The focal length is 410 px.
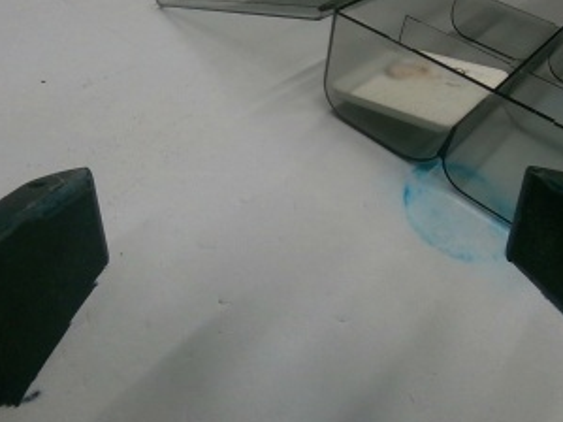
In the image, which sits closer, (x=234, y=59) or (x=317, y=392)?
(x=317, y=392)

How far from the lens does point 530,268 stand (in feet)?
0.229

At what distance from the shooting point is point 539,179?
66mm

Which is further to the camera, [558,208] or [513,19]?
[513,19]

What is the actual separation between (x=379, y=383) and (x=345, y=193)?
0.071 meters

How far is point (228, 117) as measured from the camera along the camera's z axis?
0.180 meters

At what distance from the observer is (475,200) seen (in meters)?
0.161

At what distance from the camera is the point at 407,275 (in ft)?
0.451

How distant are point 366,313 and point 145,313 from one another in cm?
6.7

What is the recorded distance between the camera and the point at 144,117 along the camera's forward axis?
0.575 feet

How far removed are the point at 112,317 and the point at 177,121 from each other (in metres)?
0.089

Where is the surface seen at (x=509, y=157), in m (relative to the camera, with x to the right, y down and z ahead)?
(0.079, -0.019, 0.140)

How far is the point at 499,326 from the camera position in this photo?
12.9 centimetres

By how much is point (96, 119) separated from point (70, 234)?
0.120 meters

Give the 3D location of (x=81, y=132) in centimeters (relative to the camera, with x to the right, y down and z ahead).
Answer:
(-8.1, -3.2, 16.7)

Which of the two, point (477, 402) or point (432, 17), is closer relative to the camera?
point (477, 402)

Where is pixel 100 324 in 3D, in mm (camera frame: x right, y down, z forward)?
(-52, 33, 119)

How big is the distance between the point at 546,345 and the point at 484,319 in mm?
20

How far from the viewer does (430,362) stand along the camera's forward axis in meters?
0.120

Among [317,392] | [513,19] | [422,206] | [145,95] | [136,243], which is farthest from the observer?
[513,19]

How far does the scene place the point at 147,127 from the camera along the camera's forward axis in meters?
0.172

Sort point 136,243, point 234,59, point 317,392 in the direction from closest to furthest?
point 317,392, point 136,243, point 234,59

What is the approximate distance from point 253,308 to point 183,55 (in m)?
0.142
